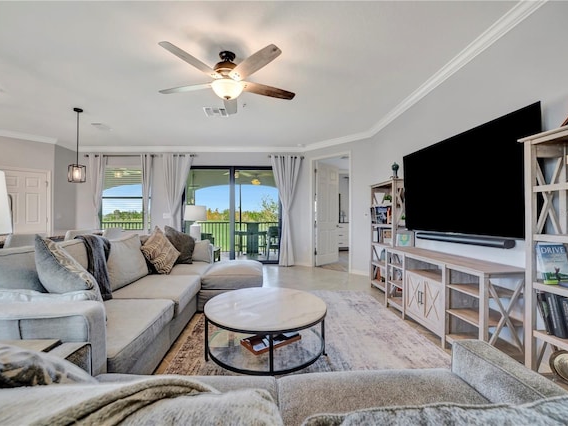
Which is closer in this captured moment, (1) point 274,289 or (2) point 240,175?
(1) point 274,289

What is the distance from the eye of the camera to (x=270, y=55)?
6.37 feet

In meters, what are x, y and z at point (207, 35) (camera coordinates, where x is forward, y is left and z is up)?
(2.14, 0.65, 1.50)

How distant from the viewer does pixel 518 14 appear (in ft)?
6.48

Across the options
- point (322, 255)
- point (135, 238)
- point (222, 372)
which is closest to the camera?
point (222, 372)

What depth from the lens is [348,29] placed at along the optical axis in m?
2.10

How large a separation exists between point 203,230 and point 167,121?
9.12 ft

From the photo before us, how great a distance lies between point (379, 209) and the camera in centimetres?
397

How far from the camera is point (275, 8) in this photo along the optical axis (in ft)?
6.17

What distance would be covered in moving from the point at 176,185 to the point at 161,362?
4.27m

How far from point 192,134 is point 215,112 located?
1.31m

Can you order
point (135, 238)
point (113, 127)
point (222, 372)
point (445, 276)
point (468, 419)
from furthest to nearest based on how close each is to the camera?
point (113, 127) → point (135, 238) → point (445, 276) → point (222, 372) → point (468, 419)

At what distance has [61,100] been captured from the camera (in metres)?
3.30

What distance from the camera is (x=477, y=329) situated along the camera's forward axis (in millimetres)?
2273

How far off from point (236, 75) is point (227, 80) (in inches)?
3.6

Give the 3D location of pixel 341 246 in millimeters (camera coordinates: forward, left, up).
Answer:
(7871, -1732, -1021)

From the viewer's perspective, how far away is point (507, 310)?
73.2 inches

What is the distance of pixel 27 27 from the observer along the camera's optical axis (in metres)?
2.01

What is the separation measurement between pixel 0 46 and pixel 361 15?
3155 millimetres

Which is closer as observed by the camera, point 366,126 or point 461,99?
point 461,99

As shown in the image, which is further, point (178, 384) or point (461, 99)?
point (461, 99)

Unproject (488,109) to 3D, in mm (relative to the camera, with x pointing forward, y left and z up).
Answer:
(2311, -1784, 906)

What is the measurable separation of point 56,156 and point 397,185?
6466mm
